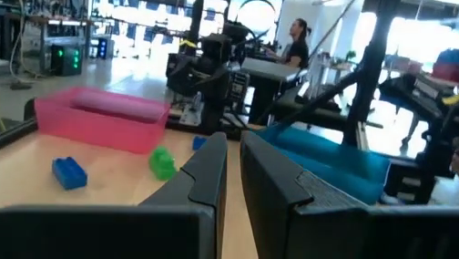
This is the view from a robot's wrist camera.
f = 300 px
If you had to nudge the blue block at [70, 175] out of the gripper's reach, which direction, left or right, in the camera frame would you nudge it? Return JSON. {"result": "left"}
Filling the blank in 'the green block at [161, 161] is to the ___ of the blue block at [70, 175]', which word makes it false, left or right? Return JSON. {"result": "left"}
